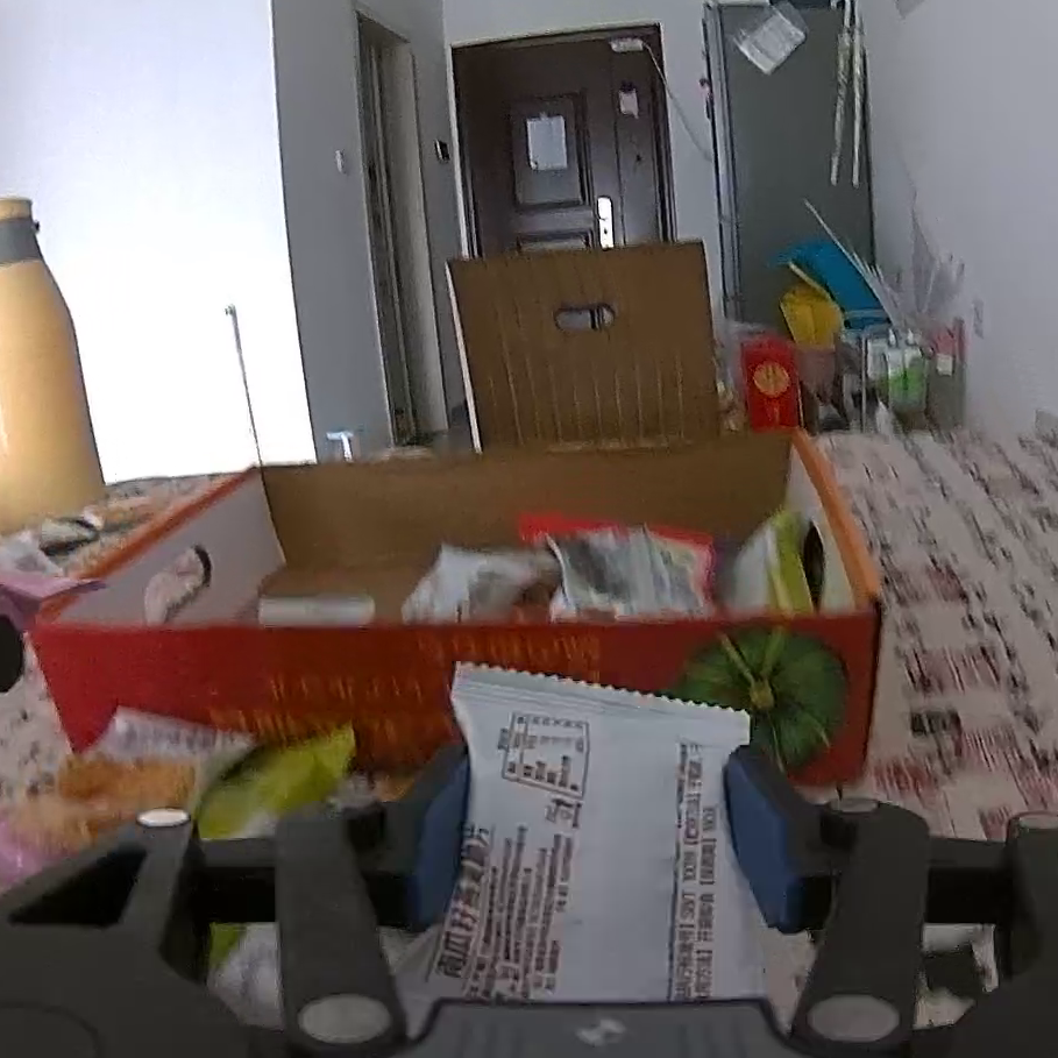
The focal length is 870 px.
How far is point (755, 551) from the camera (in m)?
0.39
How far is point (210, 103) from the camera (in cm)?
243.6
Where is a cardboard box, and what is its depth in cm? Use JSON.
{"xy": [584, 348], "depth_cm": 126.0}
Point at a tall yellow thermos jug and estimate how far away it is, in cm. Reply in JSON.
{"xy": [2, 338], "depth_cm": 61.6}
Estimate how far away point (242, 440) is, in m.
2.88
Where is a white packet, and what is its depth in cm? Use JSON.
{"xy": [603, 883], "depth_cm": 11.4}
